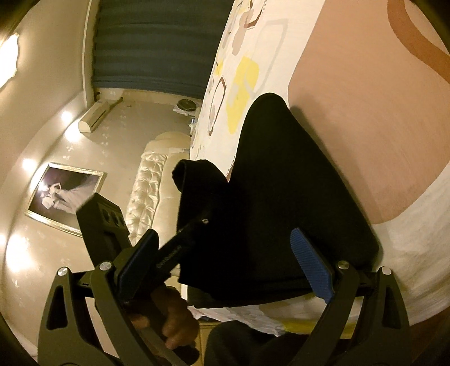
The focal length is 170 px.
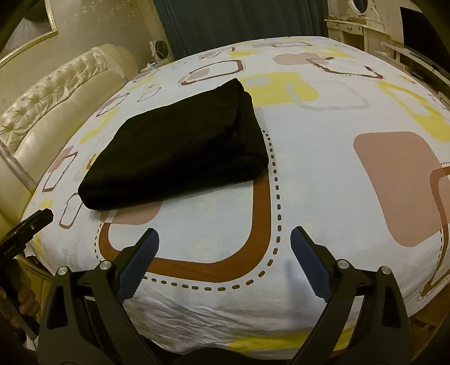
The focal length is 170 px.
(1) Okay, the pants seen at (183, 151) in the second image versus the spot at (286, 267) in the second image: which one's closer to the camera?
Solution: the spot at (286, 267) in the second image
